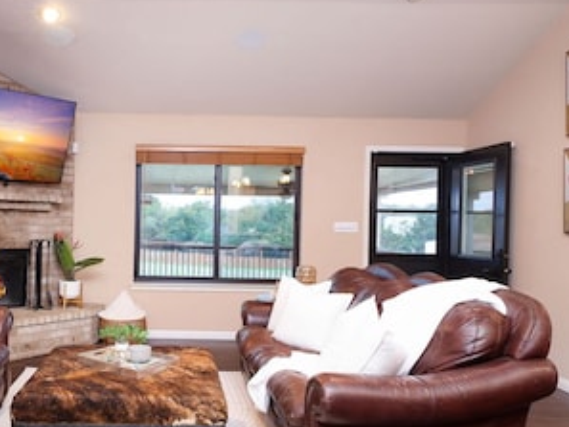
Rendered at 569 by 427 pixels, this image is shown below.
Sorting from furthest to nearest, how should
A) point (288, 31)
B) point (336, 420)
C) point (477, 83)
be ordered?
point (477, 83)
point (288, 31)
point (336, 420)

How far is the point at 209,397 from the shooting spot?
2.68 metres

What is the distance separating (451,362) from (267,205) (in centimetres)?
403

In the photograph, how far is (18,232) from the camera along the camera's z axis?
5198 millimetres

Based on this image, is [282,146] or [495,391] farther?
[282,146]

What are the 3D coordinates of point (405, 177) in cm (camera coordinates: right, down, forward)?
(126, -40, 658)

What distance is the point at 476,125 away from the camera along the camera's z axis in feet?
21.0

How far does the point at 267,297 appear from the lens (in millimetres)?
4850

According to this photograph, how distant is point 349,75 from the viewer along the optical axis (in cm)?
573

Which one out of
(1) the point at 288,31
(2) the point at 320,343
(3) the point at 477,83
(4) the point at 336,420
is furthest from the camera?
(3) the point at 477,83

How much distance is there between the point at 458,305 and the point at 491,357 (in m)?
0.26

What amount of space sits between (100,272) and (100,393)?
3.51m

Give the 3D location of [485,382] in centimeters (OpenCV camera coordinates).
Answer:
(77, 68, 240)

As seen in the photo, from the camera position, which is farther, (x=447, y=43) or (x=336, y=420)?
(x=447, y=43)

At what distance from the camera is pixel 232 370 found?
4.79 meters

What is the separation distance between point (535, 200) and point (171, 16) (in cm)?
355

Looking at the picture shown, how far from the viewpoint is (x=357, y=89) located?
5945mm

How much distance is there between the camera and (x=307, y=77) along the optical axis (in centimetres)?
569

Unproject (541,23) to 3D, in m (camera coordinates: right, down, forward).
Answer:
(2.07, -1.59, 5.25)

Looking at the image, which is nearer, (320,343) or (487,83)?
(320,343)

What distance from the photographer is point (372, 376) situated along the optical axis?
8.04 ft

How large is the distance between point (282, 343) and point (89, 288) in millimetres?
2935

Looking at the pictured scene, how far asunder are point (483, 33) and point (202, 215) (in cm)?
322
